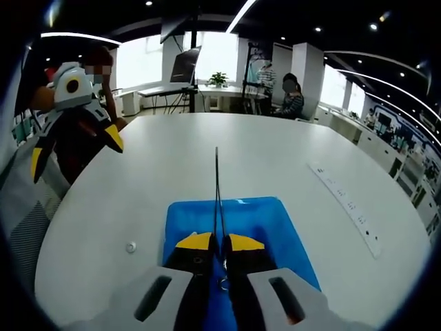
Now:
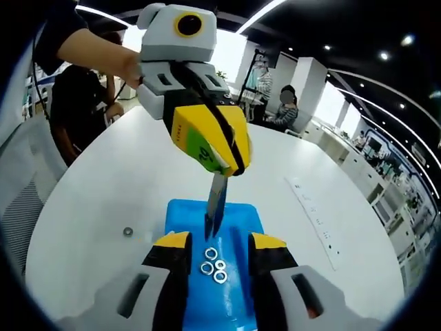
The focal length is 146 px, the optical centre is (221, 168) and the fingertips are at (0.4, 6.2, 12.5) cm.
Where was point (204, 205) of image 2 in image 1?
[212, 204]
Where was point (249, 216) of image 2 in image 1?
[275, 210]
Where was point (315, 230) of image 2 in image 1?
[348, 216]
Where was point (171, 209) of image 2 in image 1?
[173, 212]
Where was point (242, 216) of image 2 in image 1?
[267, 210]
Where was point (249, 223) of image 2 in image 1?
[276, 217]
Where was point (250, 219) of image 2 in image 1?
[277, 213]
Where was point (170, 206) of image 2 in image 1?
[171, 209]
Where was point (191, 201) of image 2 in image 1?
[196, 202]
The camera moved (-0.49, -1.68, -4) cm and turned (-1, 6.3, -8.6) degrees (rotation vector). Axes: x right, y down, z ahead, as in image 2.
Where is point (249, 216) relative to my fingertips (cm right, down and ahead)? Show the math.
In image 1: (275, 210)
Lens distortion: small
Without the rotation = (275, 210) rotated by (1, -6.3, 8.6) degrees = (251, 212)
Parallax in y = 212 − 216 = -4 px, too small to triangulate
Estimated depth ≈ 20.2 cm
Right of the camera ≈ 4.1 cm
Down from the camera ≈ 7.1 cm
From the fingertips = (right, down, depth) − fingertips = (4.1, 7.1, 20.2) − (0.4, 6.2, 12.5) = (3.7, 0.9, 7.7) cm
Between the fingers? no
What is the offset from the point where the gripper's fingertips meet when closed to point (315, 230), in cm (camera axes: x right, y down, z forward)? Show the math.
In image 1: (348, 216)
Lens distortion: too large to triangulate
Estimated depth ≈ 25.5 cm
Right of the camera ≈ 21.1 cm
Down from the camera ≈ 14.0 cm
From the fingertips = (right, down, depth) − fingertips = (21.1, 14.0, 25.5) − (0.4, 6.2, 12.5) = (20.7, 7.8, 13.0) cm
Between the fingers? no
